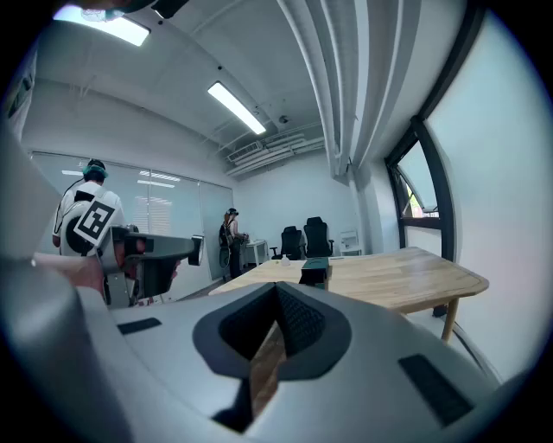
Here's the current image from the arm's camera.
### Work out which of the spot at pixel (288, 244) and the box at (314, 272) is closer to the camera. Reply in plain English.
Checking the spot at pixel (288, 244) against the box at (314, 272), the one with less depth is the box at (314, 272).

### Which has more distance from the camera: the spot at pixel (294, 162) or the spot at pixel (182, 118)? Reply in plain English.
Ranking the spot at pixel (182, 118) and the spot at pixel (294, 162) by depth, the farther comes out as the spot at pixel (294, 162).

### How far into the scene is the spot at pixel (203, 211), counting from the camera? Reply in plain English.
The spot at pixel (203, 211) is at a depth of 9.4 ft.

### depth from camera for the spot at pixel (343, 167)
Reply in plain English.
The camera sees the spot at pixel (343, 167) at a depth of 7.3 ft.

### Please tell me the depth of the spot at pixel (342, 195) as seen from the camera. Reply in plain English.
Along the camera's viewing axis, the spot at pixel (342, 195) is 9.1 ft out.

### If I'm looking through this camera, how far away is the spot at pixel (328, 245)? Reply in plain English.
The spot at pixel (328, 245) sits 9.1 ft from the camera.

